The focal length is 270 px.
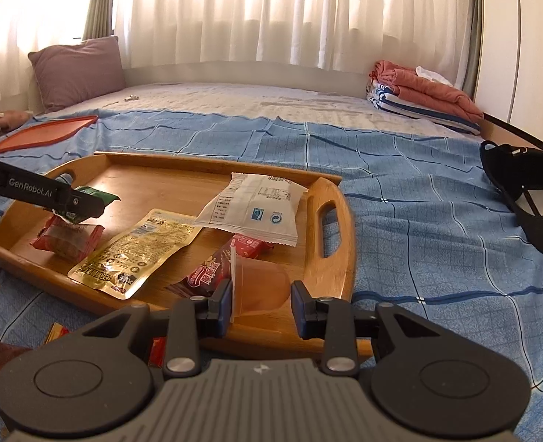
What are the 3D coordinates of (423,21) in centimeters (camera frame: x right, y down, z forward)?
(90.0, -115.4, 109.1)

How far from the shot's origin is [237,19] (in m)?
1.242

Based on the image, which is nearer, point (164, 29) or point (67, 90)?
point (67, 90)

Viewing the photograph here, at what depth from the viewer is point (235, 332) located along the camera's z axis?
0.473 ft

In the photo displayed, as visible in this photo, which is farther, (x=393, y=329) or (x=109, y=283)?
(x=109, y=283)

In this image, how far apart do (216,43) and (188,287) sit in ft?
5.225

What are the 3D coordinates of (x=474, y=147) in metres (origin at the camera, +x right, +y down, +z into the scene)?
(0.590, -0.211, 0.616)

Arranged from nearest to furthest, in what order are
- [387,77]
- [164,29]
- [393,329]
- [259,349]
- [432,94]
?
[393,329], [259,349], [432,94], [387,77], [164,29]

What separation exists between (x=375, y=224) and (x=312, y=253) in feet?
0.263

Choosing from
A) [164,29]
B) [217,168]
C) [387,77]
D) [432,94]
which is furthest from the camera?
[164,29]

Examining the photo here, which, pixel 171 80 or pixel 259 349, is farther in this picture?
pixel 171 80

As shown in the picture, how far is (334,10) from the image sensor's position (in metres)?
1.134

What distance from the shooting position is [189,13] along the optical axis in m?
1.227

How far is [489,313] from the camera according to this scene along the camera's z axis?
0.178 meters

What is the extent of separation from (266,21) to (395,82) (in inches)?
31.03

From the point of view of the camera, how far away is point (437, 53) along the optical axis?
1.187 metres

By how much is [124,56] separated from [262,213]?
5.982 ft

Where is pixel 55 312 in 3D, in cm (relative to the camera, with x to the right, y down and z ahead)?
(-16.6, 7.1, 15.4)

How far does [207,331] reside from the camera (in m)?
0.088

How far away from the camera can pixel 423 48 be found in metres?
1.199

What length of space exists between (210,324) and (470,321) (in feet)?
0.709

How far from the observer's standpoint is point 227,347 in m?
0.148

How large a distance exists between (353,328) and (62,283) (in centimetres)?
19.1
